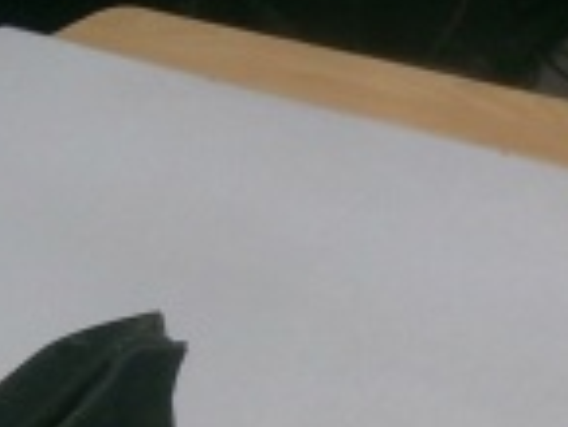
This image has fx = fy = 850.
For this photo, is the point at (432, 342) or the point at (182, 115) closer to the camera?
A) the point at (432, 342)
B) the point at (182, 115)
A) the point at (432, 342)
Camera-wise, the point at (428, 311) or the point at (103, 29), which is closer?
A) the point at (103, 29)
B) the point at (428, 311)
B) the point at (428, 311)
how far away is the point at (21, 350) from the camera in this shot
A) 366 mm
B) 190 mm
A) 366 mm
